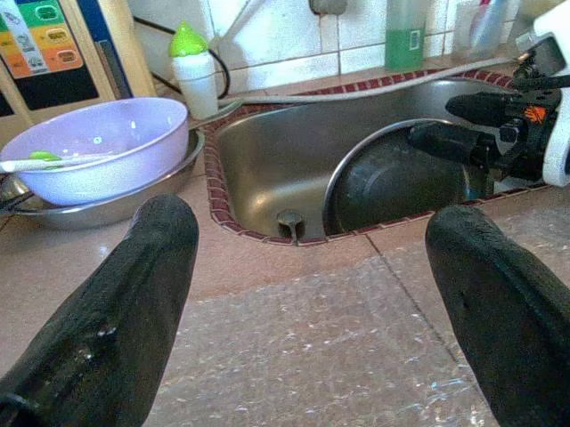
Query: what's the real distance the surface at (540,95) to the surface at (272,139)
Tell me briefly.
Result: About 14.1 inches apart.
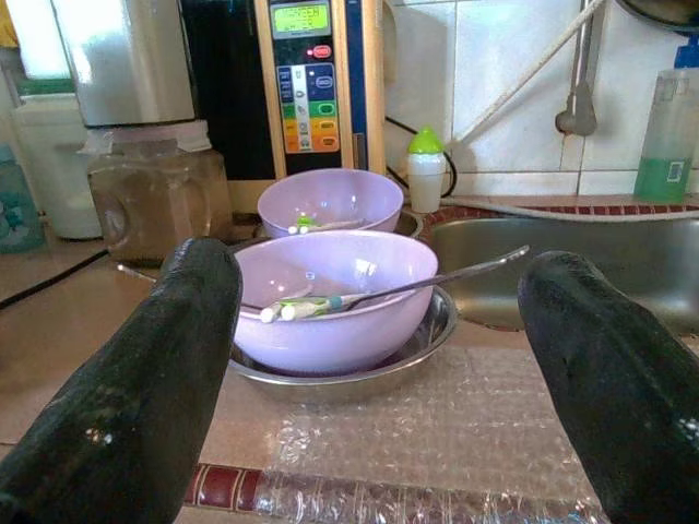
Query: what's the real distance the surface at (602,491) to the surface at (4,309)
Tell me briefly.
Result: About 19.4 inches apart.
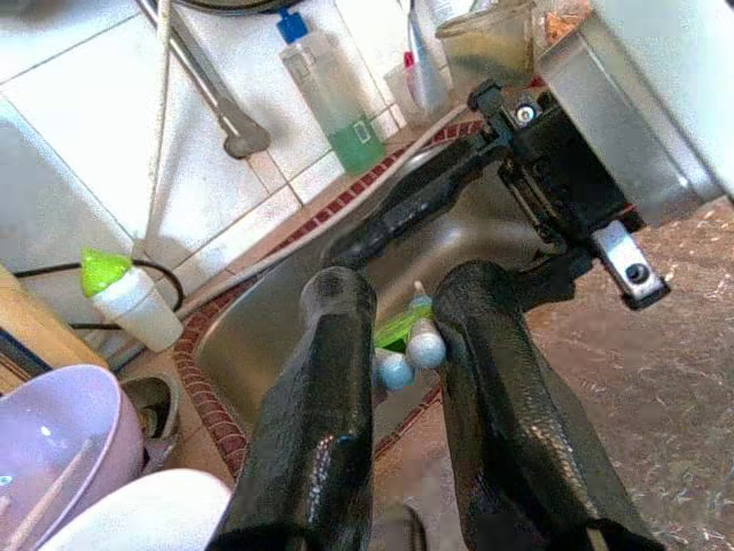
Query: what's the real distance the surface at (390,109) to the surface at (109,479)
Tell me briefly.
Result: About 23.3 inches apart.
